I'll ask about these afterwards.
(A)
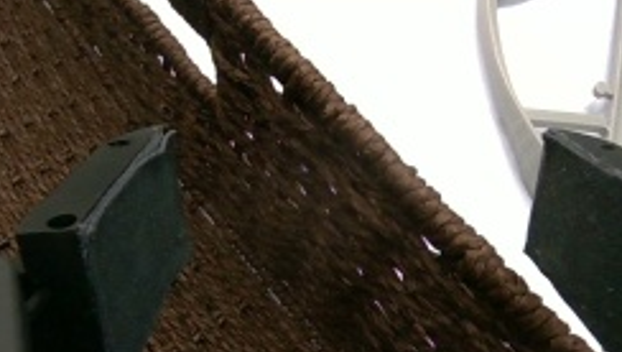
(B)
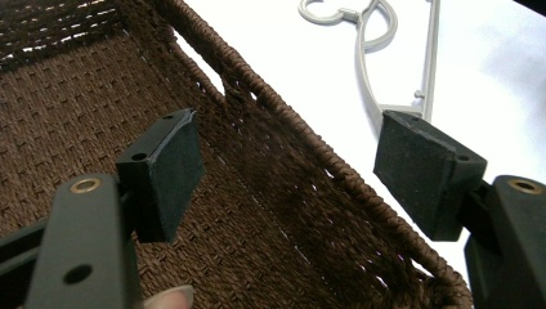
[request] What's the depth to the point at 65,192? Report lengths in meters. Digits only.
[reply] 0.070
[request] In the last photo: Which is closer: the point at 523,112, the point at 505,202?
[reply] point at 505,202
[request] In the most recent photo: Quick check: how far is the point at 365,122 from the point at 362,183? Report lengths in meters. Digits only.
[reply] 0.188
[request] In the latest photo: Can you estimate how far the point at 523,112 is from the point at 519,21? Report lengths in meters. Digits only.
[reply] 0.202
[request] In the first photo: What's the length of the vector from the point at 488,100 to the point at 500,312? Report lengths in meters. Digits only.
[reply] 0.211
